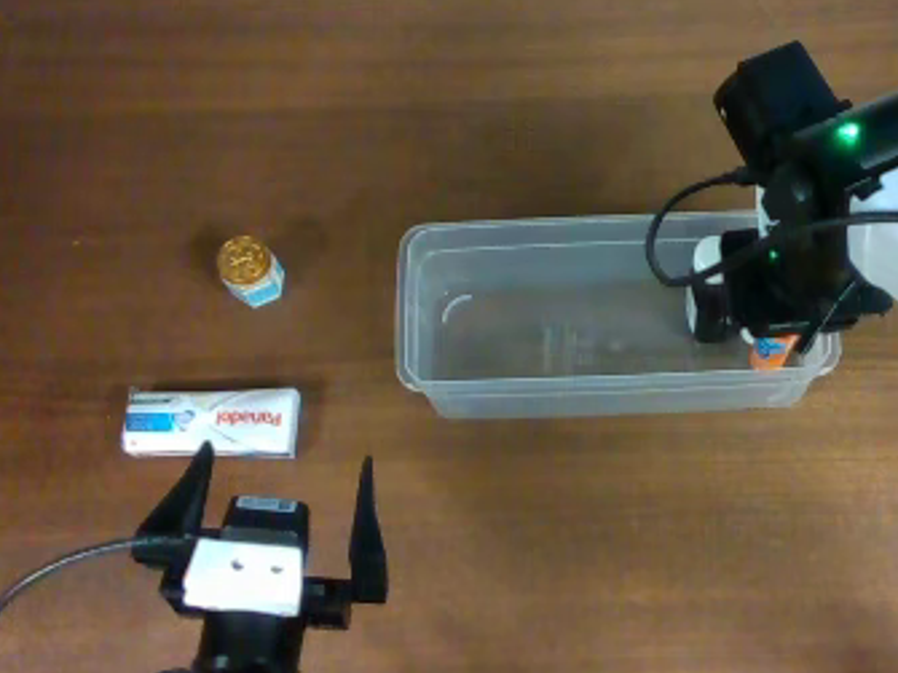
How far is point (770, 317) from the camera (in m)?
0.762
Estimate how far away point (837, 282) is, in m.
0.724
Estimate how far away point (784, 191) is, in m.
0.616
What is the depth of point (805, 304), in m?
0.750
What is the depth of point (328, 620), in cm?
72.9
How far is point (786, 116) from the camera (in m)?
0.667
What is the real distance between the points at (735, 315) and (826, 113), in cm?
14.9
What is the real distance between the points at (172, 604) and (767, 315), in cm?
39.4
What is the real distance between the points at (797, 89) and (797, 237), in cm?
9.4
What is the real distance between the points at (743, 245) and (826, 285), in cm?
7.4
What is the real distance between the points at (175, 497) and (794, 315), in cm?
38.9
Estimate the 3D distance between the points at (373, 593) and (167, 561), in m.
0.123
